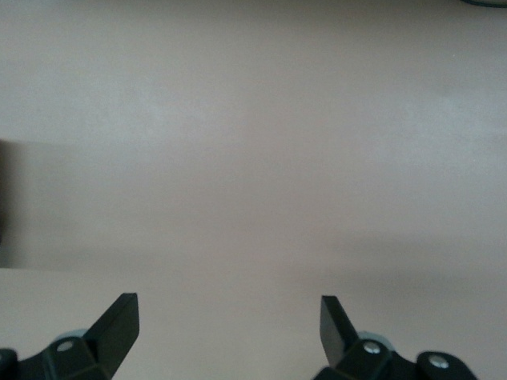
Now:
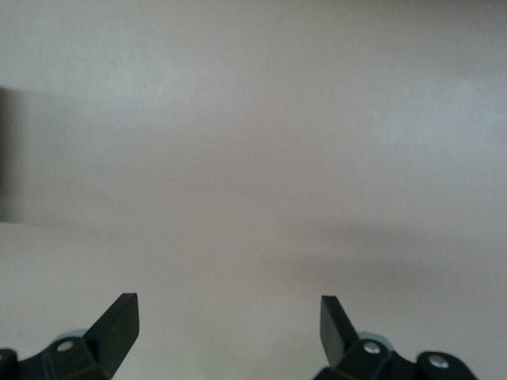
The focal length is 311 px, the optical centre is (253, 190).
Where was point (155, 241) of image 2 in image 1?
[153, 277]
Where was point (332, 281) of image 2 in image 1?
hidden
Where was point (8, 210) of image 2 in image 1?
[11, 257]
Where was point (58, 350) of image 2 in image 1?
on the gripper
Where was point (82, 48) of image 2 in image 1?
[75, 99]
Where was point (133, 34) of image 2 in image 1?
[121, 82]
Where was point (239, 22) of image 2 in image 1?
[219, 62]
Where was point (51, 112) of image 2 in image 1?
[49, 160]
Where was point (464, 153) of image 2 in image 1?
[453, 168]
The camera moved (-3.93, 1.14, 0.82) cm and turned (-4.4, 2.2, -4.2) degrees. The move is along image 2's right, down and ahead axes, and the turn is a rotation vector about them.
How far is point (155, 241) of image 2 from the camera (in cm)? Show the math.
In image 1: (153, 277)
Lens distortion: small
With the camera's turn undone = (153, 277) rotated by (4.4, -2.2, 4.2) degrees = (136, 245)
Shift in x = 136 - 155 = -19 px
Pixels from centre = 136 - 253 = -117 px
Depth = (focal length * move right - pixels from centre * move ahead) / shift = (311 * (-3.93) - (-117) * 0.82) / (-19) = (-1222.23 - (-95.94)) / (-19) = -1126.29 / (-19) = 59.3 cm
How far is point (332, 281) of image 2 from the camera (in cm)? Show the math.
In image 1: hidden, so can't triangulate
Depth by eye ≈ 61.0 cm
